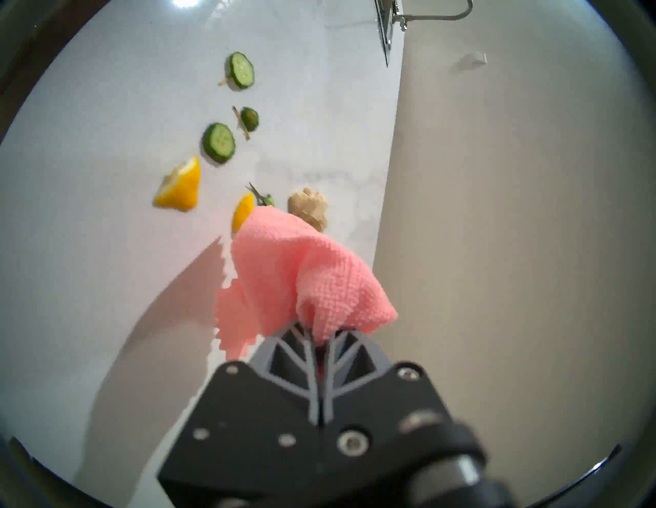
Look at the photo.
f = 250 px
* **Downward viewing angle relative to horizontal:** 20 deg
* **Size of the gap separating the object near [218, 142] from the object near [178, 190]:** 0.5 inches
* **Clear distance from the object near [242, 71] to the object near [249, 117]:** 0.6 inches
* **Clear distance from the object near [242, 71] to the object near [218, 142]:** 1.6 inches
